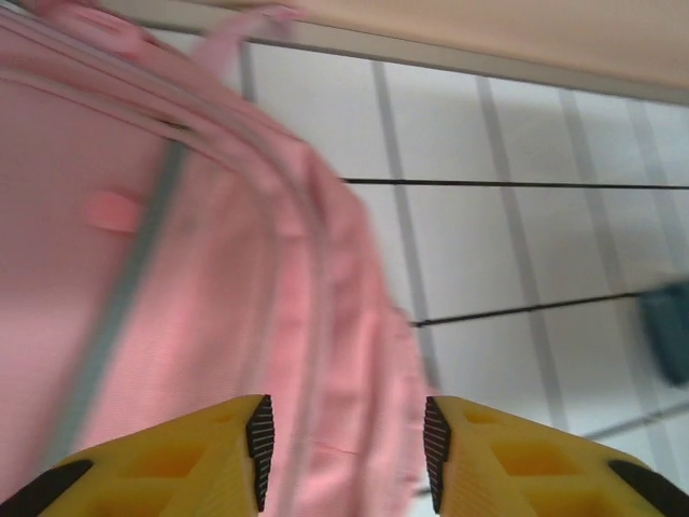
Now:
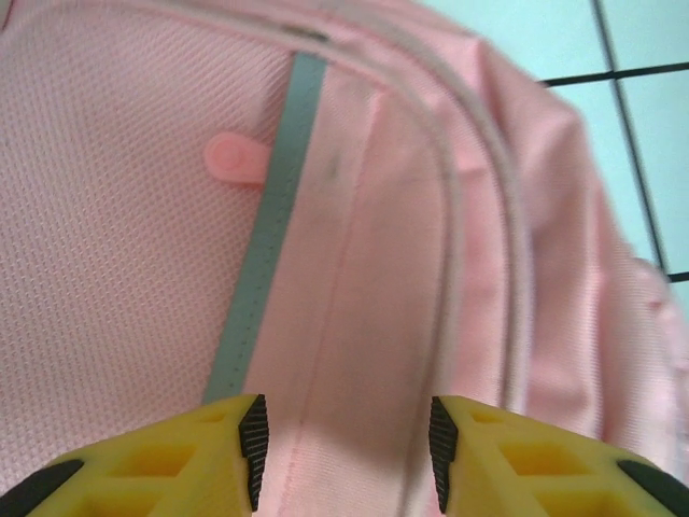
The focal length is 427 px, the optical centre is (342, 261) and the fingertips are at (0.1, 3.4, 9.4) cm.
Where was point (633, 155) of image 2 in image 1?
[404, 237]
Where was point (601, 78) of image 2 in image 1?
[388, 182]
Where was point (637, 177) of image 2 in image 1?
[406, 252]
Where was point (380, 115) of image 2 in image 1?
[227, 191]
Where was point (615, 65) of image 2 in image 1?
[400, 175]
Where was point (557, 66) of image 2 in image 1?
[357, 170]
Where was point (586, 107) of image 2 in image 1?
[373, 201]
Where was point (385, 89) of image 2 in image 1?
[233, 172]
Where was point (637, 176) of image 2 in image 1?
[406, 252]
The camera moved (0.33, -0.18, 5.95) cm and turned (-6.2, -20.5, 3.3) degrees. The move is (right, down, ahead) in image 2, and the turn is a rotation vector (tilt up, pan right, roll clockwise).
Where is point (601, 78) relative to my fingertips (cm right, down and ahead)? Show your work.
In image 1: (388, 182)
Lens distortion: too large to triangulate
Depth ~ 20.3 cm
Right of the camera ~ 12.5 cm
Down from the camera ~ -8.8 cm
Offset = (right, down, depth) - fingertips = (12.5, -8.8, 20.3) - (0.1, 3.4, 9.4) = (12.4, -12.2, 10.9) cm
Between the fingers? no
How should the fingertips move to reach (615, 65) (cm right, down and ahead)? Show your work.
In image 1: (400, 175)
Lens distortion: too large to triangulate
Depth ~ 20.4 cm
Right of the camera ~ 13.2 cm
Down from the camera ~ -9.5 cm
Offset = (right, down, depth) - fingertips = (13.2, -9.5, 20.4) - (0.1, 3.4, 9.4) = (13.1, -12.9, 11.0) cm
Between the fingers? no
